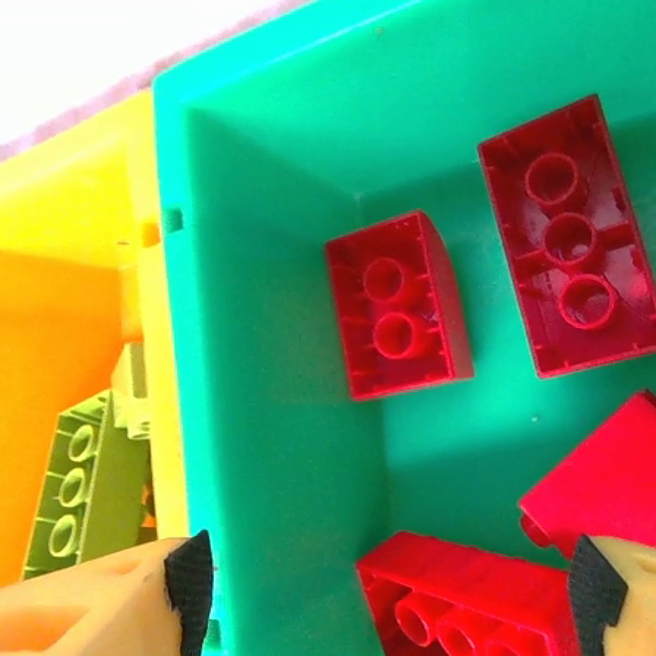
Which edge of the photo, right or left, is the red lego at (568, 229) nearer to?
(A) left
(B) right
B
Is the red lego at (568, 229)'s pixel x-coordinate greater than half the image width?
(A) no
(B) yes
B
